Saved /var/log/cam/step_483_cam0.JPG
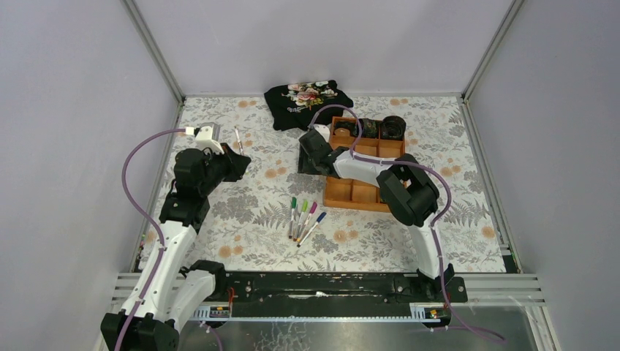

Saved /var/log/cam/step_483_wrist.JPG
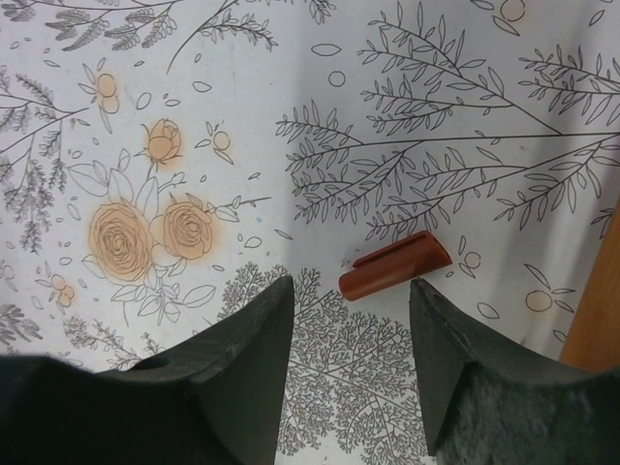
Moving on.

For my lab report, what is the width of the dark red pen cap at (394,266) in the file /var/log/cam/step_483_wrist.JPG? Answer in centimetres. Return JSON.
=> {"result_cm": 1.4}
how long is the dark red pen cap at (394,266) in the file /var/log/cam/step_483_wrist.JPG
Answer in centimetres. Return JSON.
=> {"result_cm": 4.1}
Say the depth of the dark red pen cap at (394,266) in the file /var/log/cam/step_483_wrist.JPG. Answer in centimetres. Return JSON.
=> {"result_cm": 15.1}
